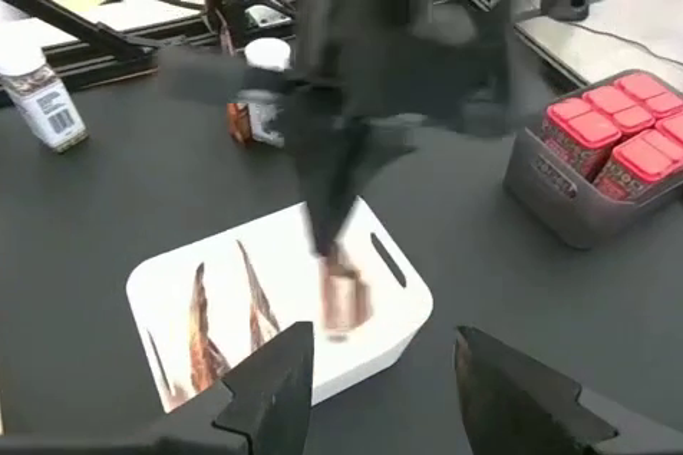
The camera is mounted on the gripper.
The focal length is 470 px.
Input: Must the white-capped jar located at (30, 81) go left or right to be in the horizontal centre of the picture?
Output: right
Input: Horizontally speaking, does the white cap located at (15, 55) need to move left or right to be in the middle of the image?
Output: right
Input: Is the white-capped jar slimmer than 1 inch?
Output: no
